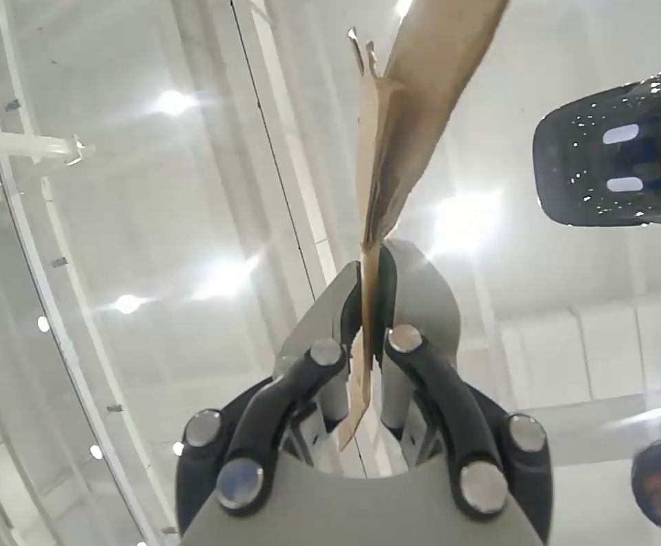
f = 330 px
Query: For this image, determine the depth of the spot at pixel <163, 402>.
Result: The spot at pixel <163, 402> sits about 391.9 centimetres away.
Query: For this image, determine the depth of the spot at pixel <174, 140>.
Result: The spot at pixel <174, 140> sits about 365.9 centimetres away.
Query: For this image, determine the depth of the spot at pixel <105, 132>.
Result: The spot at pixel <105, 132> sits about 374.7 centimetres away.
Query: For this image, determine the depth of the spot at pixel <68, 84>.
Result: The spot at pixel <68, 84> sits about 365.1 centimetres away.
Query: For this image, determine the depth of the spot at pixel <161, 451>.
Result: The spot at pixel <161, 451> sits about 396.7 centimetres away.
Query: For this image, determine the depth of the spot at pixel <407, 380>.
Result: The spot at pixel <407, 380> sits about 8.0 centimetres away.
